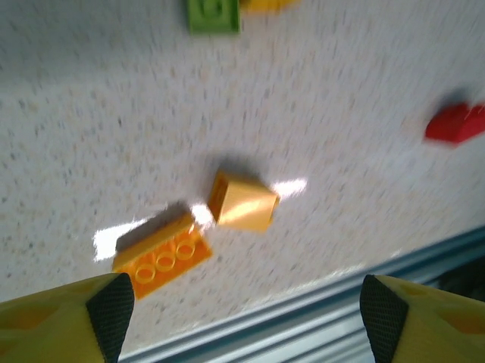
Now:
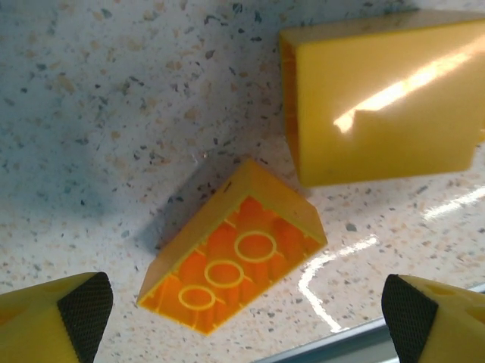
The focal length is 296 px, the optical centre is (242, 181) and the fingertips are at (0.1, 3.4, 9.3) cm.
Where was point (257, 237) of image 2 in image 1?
[187, 247]
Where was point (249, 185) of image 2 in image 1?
[190, 223]
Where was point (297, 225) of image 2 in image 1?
[206, 243]
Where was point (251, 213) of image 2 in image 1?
[187, 235]
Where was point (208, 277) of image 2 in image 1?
[157, 262]
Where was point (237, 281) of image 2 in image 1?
[170, 267]
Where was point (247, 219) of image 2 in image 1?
[185, 238]
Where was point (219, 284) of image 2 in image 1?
[160, 268]
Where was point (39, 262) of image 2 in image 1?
[35, 241]
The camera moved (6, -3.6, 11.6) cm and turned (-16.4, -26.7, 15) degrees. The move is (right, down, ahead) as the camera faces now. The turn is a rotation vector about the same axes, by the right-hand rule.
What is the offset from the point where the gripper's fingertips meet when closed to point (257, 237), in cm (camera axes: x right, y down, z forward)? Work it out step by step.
In image 1: (187, 247)
Lens distortion: small
With the camera's turn undone = (187, 247) rotated by (16.4, 26.7, -15) degrees = (335, 155)
Disparity in y = 155 − 237 = -82 px
Pixels from centre = 155 − 181 = -26 px
Depth = (focal length × move down − pixels from centre × move ahead) / disparity = (296 × (-3.6) − (-26) × 11.6) / (-82) = (-1065.6 − (-301.6)) / (-82) = -764 / (-82) = 9.3 cm
Right of the camera = (x − centre x) × depth / focal length = (257 − 242) × 9.3 / 296 = 0.5 cm
Down from the camera = (y − centre y) × depth / focal length = (237 − 181) × 9.3 / 296 = 1.8 cm
Offset = (right, down, depth) − fingertips = (0.5, 1.8, 9.3) − (0.1, 3.4, 9.3) = (0.4, -1.6, 0.0) cm
Between the fingers? maybe
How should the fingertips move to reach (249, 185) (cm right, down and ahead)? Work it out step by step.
In image 1: (190, 223)
Lens distortion: small
With the camera's turn undone = (190, 223) rotated by (16.4, 26.7, -15) degrees = (332, 131)
Disparity in x = 332 − 249 = 83 px
Pixels from centre = 332 − 242 = 90 px
Depth = (focal length × move right − pixels from centre × move ahead) / disparity = (296 × 6 − 90 × 11.6) / 83 = (1776 − 1044) / 83 = 732 / 83 = 8.8 cm
Right of the camera = (x − centre x) × depth / focal length = (249 − 242) × 8.8 / 296 = 0.2 cm
Down from the camera = (y − centre y) × depth / focal length = (185 − 181) × 8.8 / 296 = 0.1 cm
Offset = (right, down, depth) − fingertips = (0.2, 0.1, 8.8) − (0.1, 3.4, 9.3) = (0.1, -3.3, -0.5) cm
Between the fingers? no
